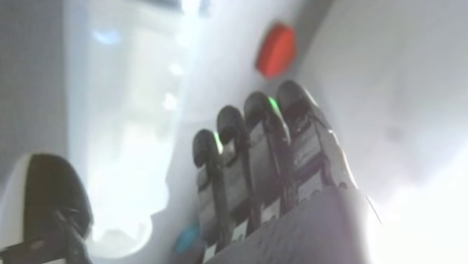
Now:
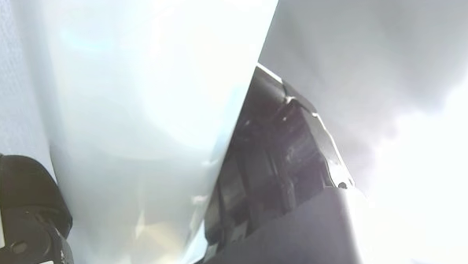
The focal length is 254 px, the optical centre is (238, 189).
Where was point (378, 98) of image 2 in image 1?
[381, 173]
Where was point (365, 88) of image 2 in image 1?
[371, 164]
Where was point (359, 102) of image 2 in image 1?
[365, 174]
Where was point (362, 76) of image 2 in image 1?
[370, 154]
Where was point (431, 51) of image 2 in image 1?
[425, 147]
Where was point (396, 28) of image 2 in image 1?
[401, 125]
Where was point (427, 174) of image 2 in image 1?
[412, 241]
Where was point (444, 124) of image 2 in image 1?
[429, 202]
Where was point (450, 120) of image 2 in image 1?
[434, 200]
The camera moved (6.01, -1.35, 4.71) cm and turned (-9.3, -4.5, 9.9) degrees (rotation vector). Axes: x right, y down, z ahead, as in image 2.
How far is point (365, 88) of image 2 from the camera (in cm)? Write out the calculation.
Match in image 1: (371, 164)
Lens distortion: small
With the camera's turn undone = (371, 164) rotated by (9.3, 4.5, -9.9) degrees = (393, 93)
Parallax in x = 393 - 365 = 28 px
Pixels from centre = 393 - 238 = 155 px
Depth = (focal length * move right - pixels from centre * move ahead) / parallax = (254 * 6.01 - 155 * 4.71) / 28 = (1526.54 - 730.05) / 28 = 796.49 / 28 = 28.4 cm
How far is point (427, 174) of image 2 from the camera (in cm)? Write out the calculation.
Match in image 1: (412, 241)
Lens distortion: small
With the camera's turn undone = (412, 241) rotated by (9.3, 4.5, -9.9) degrees = (444, 167)
Parallax in x = 444 - 427 = 17 px
Pixels from centre = 444 - 238 = 206 px
Depth = (focal length * move right - pixels from centre * move ahead) / parallax = (254 * 6.01 - 206 * 4.71) / 17 = (1526.54 - 970.26) / 17 = 556.28 / 17 = 32.7 cm
